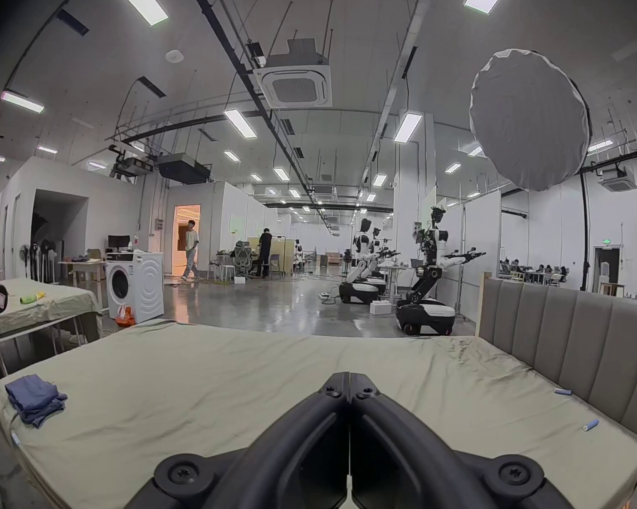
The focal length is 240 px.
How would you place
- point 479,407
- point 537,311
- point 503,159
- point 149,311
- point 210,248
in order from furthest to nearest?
1. point 210,248
2. point 149,311
3. point 503,159
4. point 537,311
5. point 479,407

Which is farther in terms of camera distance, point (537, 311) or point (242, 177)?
point (242, 177)

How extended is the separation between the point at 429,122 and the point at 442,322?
6.253m

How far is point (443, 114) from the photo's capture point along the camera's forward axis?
5.617 metres

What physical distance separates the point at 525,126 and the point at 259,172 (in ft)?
29.180

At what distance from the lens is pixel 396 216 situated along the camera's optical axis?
635.0 centimetres

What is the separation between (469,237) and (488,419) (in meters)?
3.229

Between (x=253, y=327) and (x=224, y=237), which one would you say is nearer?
(x=253, y=327)

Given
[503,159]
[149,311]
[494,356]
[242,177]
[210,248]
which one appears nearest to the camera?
[494,356]

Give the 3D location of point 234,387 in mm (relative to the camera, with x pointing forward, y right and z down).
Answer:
(642, -273, 400)

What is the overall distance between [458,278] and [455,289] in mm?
201

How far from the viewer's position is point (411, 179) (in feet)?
20.368

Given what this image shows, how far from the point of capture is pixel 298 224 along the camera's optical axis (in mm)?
8294

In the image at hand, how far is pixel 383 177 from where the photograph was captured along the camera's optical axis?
24.609ft

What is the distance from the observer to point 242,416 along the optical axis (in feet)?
1.658

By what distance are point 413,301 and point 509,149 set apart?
2.044m

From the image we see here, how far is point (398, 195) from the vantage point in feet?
20.747

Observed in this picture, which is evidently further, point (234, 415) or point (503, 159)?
point (503, 159)

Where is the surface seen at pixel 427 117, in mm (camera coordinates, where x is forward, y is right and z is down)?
(6003, 3102, -4225)

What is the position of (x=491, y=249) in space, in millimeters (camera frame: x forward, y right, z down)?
(2426, 2094, -107)

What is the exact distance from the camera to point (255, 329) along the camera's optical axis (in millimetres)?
2673

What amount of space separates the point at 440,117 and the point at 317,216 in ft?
16.981

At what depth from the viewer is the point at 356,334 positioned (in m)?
2.608
